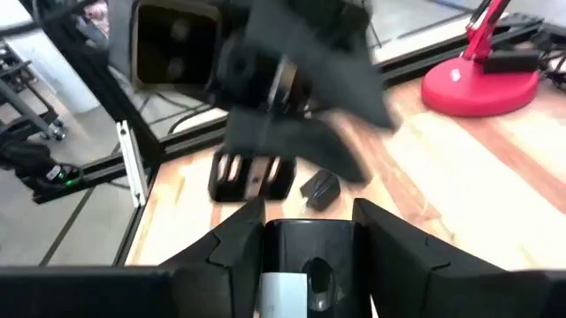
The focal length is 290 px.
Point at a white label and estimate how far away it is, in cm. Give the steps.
Pixel: (284, 285)
Edge pixels: (261, 295), (307, 295)
Size in pixels = 307 − 261 = 46 px
True size ≈ 1.3 cm
Distance = focal length × true size / size in pixels = 290 × 1.3 / 46 = 8.2 cm
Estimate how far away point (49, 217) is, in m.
2.122
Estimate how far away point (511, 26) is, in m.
0.514
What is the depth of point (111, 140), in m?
2.823
